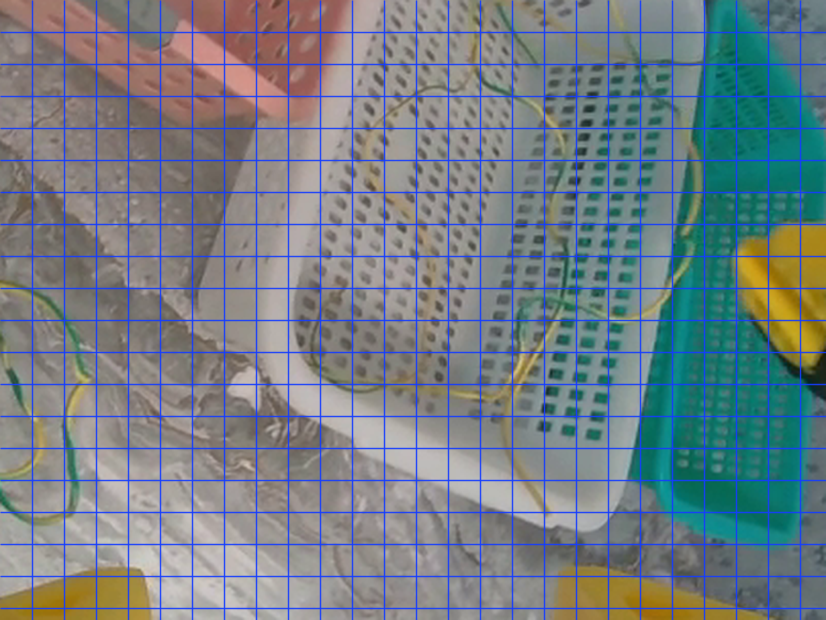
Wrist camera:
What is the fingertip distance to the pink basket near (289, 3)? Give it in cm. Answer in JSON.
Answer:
{"answer_cm": 30.0}
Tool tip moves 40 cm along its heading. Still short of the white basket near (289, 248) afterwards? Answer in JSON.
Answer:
{"answer": false}
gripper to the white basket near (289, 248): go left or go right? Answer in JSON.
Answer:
{"answer": "left"}
